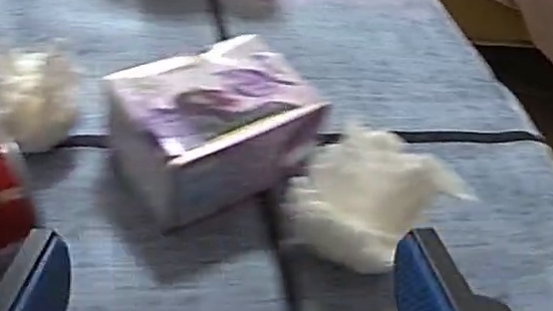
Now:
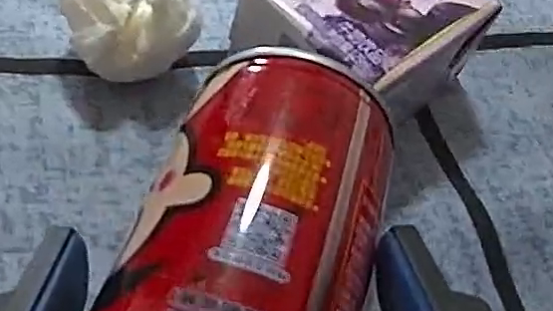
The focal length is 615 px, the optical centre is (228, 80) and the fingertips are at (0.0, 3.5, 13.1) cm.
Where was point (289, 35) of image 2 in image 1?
[126, 123]
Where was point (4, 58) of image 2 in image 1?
out of view
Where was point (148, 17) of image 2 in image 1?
[38, 106]
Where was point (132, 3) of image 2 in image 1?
[27, 94]
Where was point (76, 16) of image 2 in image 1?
out of view
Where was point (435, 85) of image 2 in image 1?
[273, 171]
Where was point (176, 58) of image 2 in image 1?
[61, 139]
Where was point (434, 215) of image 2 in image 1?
[241, 274]
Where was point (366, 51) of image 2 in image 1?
[180, 136]
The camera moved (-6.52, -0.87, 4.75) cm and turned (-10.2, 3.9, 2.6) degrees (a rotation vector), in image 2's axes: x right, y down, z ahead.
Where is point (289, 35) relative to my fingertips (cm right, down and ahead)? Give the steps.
Same point in image 1: (126, 123)
Lens distortion: small
Without the rotation = (126, 123) rotated by (10.2, -3.9, -2.6) degrees = (82, 19)
Disparity in x = 82 − 289 = -207 px
Pixels from centre = 82 − 228 = -146 px
Depth = (focal length × move right − pixels from centre × move ahead) ÷ disparity = (615 × (-6.52) − (-146) × 4.75) ÷ (-207) = (-4009.8 − (-693.5)) ÷ (-207) = -3316.3 ÷ (-207) = 16.0 cm
Right of the camera = (x − centre x) × depth ÷ focal length = (289 − 228) × 16.0 ÷ 615 = 1.6 cm
Down from the camera = (y − centre y) × depth ÷ focal length = (35 − 80) × 16.0 ÷ 615 = -1.2 cm
Offset = (right, down, depth) − fingertips = (1.6, -1.2, 16.0) − (0.0, 3.5, 13.1) = (1.6, -4.7, 2.9) cm
Would closing now pinch that exact spot? no
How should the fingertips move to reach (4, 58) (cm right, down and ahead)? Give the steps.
Same point in image 1: out of view, so can't triangulate
Depth by eye ≈ 17.9 cm
Right of the camera ≈ -6.9 cm
Down from the camera ≈ -0.7 cm
Offset = (right, down, depth) − fingertips = (-6.9, -0.7, 17.9) − (0.0, 3.5, 13.1) = (-6.9, -4.2, 4.8) cm
Would closing now pinch that exact spot? no
